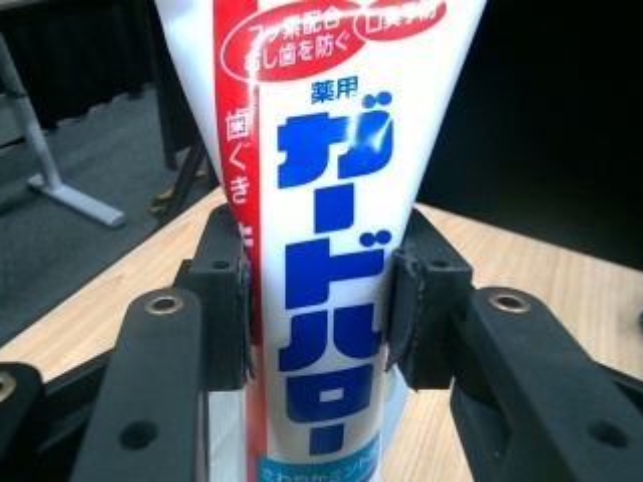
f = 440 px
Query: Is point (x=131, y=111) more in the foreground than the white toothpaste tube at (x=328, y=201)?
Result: No.
